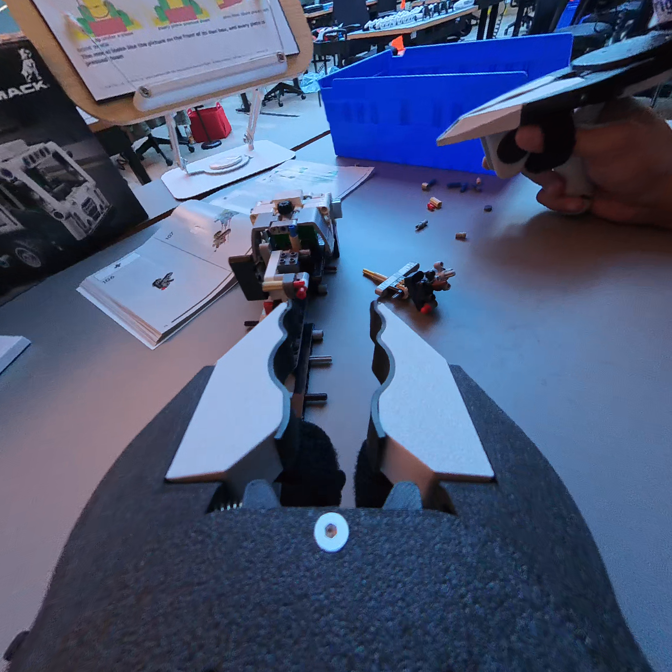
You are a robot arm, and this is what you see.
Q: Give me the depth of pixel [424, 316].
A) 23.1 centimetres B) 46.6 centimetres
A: A
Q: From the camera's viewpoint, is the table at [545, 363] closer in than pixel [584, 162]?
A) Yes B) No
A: A
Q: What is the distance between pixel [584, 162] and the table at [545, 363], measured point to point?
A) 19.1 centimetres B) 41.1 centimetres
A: A
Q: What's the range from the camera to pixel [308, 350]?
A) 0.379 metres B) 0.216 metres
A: B
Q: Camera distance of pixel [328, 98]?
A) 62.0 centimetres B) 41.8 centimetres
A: B
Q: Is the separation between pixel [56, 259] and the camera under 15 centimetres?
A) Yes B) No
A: B
